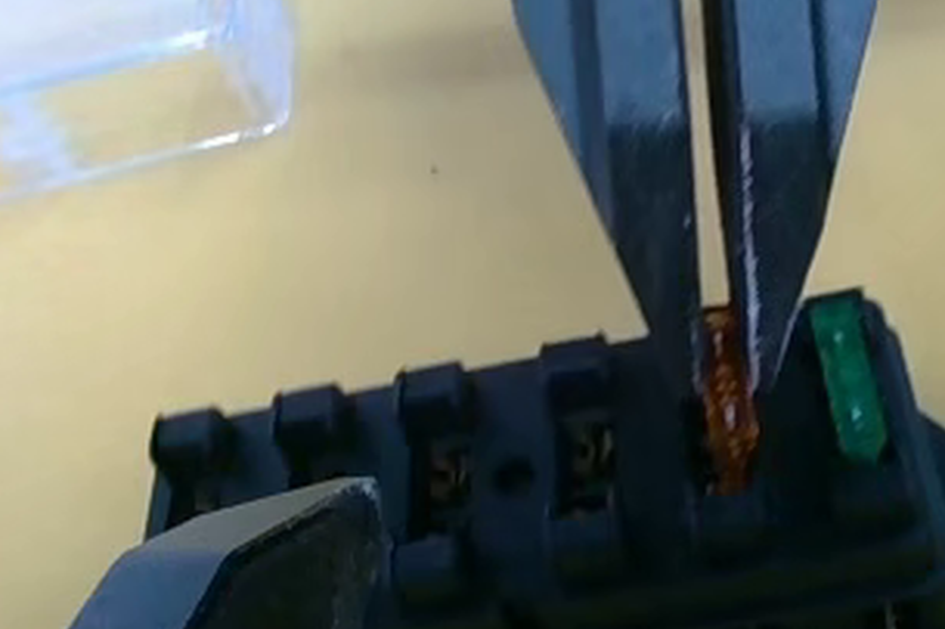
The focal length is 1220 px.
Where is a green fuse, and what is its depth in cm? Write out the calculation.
Pixel: (841, 314)
Edge pixels: (832, 298), (867, 461)
Size in the image = √((867 - 832)² + (461 - 298)²) = 167 px
Actual size ≈ 1.9 cm
Depth = focal length × actual size / size in the image = 1220 × 1.9 / 167 = 13.9 cm
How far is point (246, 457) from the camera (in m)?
0.15
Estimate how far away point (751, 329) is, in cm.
12.1
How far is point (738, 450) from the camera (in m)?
0.13
